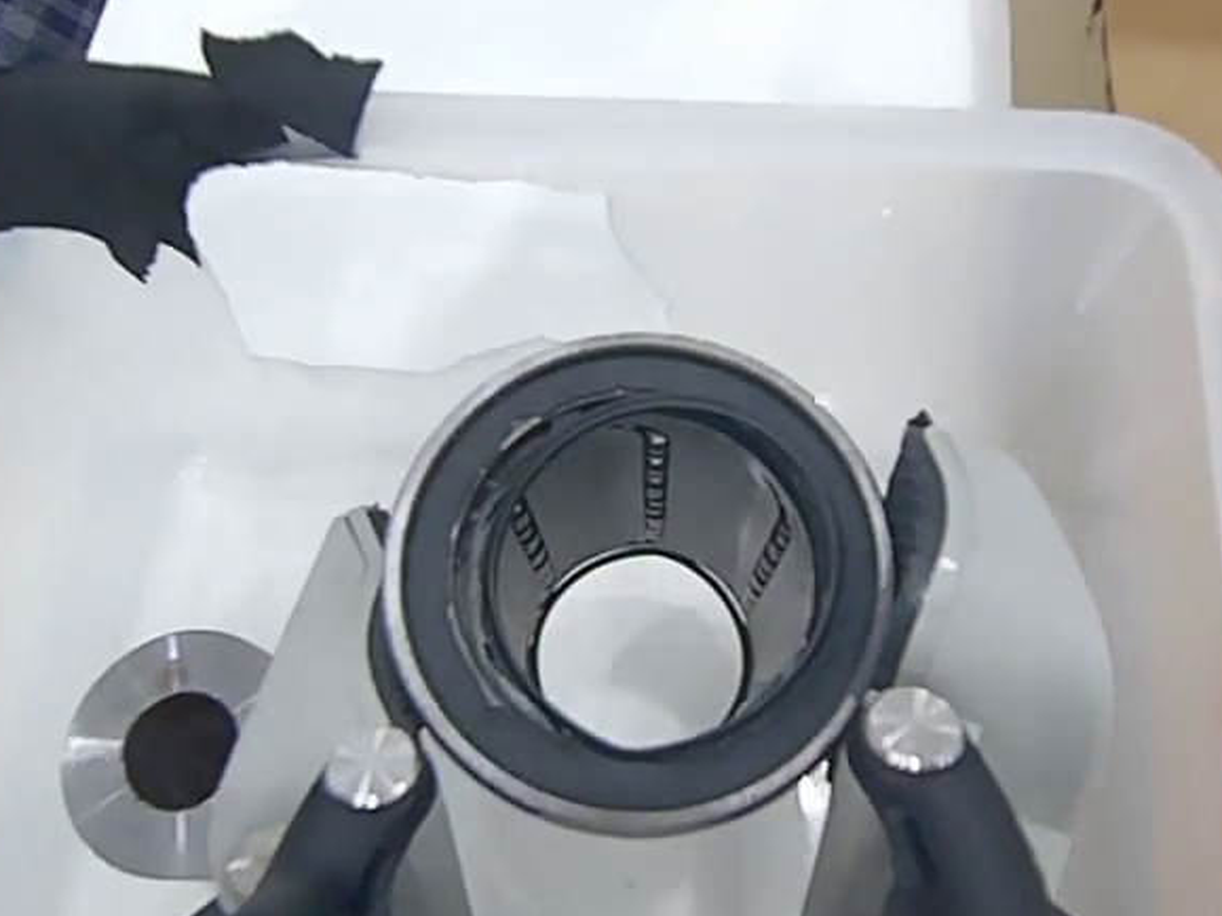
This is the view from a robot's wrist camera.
Jaw opening for the linear bearing at <440, 632>?
A: 11.8 centimetres B: 7.7 centimetres C: 3.3 centimetres D: 5.1 centimetres

D

Distance of the bin at <735, 134> from the lens?
A: 19.1 centimetres B: 9.3 centimetres C: 13.3 centimetres

C

camera to the linear bearing at <440, 632> distance pls
A: 10.1 centimetres B: 5.3 centimetres C: 19.1 centimetres

A

